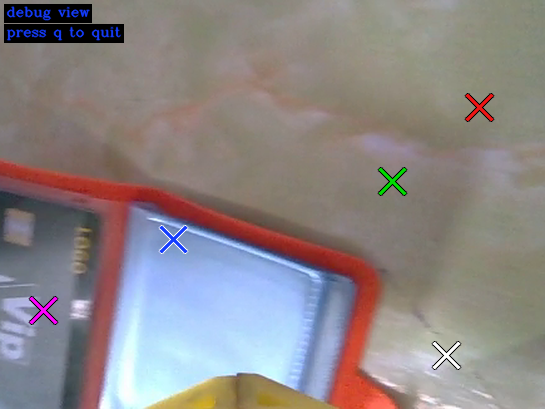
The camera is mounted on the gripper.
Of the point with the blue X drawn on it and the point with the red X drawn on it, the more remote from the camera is the point with the blue X drawn on it.
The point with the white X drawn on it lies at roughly 12.0 cm from the camera.
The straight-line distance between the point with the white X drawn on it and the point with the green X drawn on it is 4.4 cm.
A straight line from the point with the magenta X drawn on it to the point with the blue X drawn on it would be 5.3 cm long.
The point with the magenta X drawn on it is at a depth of 15.0 cm.
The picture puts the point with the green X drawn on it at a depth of 12.0 cm.
